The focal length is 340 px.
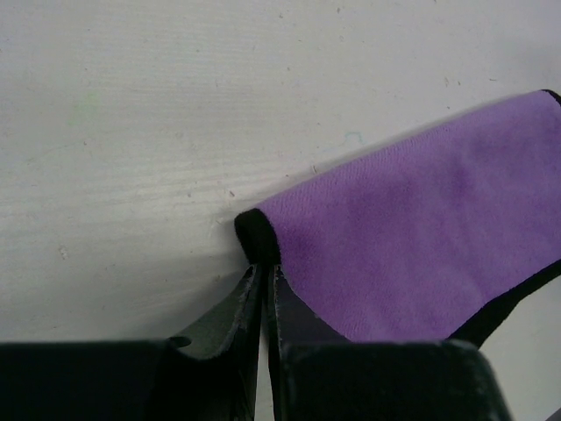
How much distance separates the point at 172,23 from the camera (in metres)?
0.160

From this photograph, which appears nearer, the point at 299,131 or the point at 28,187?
the point at 28,187

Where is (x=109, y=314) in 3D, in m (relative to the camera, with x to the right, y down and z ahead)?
(-0.070, 0.040, 0.133)

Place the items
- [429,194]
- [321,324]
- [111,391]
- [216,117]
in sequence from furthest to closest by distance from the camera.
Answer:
[429,194] > [216,117] > [321,324] > [111,391]

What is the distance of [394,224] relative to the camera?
0.645 ft

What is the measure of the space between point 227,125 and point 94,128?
0.058m

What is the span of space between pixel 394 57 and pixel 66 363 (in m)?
0.250

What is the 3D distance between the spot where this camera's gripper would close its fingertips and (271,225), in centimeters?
2.0

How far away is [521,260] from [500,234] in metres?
0.028

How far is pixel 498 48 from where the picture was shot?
29.4cm

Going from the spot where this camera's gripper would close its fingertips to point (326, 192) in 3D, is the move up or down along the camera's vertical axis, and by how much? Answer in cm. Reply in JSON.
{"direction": "up", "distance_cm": 3.5}

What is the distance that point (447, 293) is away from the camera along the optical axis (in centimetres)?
21.0

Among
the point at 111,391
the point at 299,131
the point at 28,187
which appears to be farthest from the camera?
the point at 299,131

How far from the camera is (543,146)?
270 millimetres

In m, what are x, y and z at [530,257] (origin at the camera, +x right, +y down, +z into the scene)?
(0.181, 0.033, 0.251)

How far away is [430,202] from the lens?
212 millimetres

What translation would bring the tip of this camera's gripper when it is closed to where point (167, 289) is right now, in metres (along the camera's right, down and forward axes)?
(-0.042, 0.008, -0.003)

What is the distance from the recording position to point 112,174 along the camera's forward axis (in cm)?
14.0

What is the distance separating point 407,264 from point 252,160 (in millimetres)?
107

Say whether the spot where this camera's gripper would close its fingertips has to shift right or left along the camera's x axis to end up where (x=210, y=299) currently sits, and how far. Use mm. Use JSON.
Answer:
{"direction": "left", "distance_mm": 26}

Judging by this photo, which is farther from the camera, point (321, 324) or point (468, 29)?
point (468, 29)

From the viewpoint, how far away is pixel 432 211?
21.2 centimetres

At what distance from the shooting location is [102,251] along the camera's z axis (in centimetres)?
13.5

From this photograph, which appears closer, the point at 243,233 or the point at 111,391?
the point at 111,391

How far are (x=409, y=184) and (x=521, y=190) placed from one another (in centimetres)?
11.5

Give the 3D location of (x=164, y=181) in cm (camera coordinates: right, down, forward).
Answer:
(-5.3, -1.4, 15.0)

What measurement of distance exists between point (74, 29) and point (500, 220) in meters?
0.273
